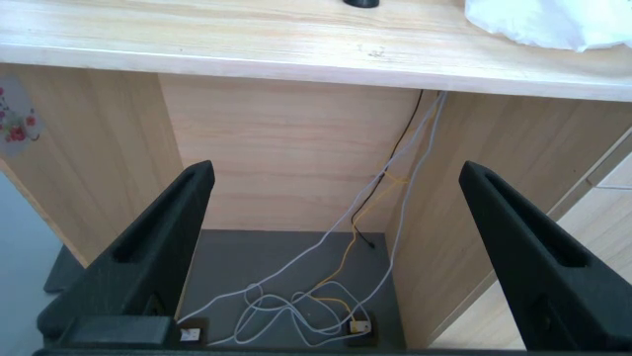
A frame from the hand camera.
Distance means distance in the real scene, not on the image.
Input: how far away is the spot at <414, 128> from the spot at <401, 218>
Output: Approximately 330 millimetres.
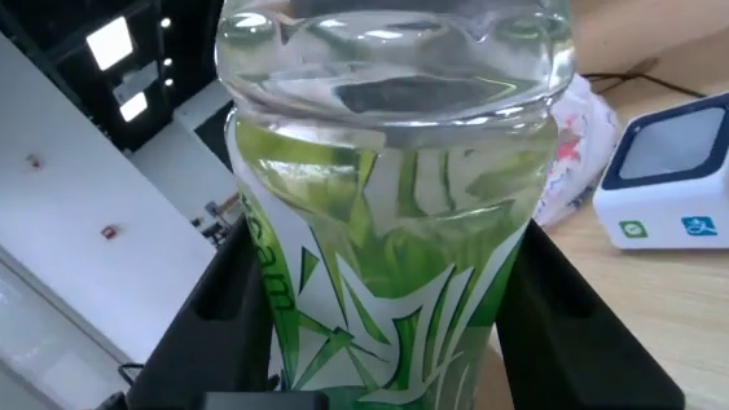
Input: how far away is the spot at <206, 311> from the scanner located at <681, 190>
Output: Approximately 349 millimetres.
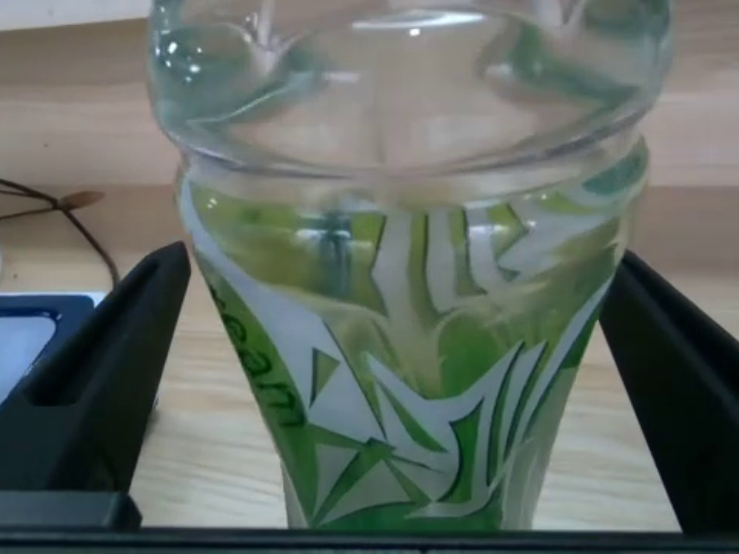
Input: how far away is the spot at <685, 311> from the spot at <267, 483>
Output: Approximately 170 millimetres.
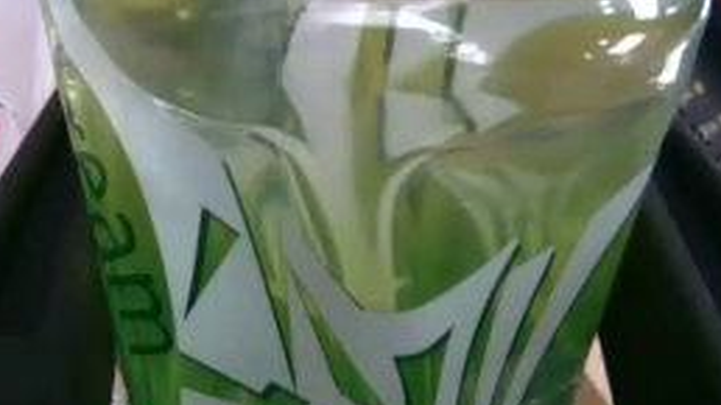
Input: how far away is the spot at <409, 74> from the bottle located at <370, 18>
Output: Approximately 6 millimetres.
